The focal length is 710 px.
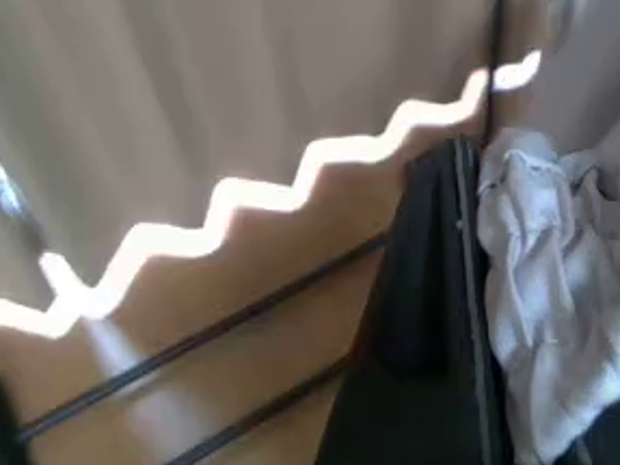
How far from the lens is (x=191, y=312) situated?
116.2cm

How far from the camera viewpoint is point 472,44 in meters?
1.25

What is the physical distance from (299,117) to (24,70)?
0.42 m

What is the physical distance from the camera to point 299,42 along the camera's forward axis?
3.492 feet

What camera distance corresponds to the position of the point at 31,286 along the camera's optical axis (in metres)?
1.12

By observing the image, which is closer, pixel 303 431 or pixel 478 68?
pixel 303 431

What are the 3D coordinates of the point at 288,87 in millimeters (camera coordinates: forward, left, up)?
(1114, 32, 228)

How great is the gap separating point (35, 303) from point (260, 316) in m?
0.33

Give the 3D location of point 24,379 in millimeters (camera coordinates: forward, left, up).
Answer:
(1123, 409, -212)

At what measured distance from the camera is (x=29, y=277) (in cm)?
111.2

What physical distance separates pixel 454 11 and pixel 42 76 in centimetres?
64.9

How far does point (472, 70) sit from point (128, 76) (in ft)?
2.12

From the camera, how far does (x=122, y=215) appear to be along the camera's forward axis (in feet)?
3.75

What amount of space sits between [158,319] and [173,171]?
23.3cm

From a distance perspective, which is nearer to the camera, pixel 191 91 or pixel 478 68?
pixel 191 91

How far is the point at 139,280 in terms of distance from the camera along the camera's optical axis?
1205 mm

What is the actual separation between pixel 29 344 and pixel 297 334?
1.315ft

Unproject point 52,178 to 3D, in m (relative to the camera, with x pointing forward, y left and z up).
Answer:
(1.024, 0.343, 0.076)

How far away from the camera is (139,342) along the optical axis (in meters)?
1.14

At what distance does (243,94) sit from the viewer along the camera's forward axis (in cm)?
108.1
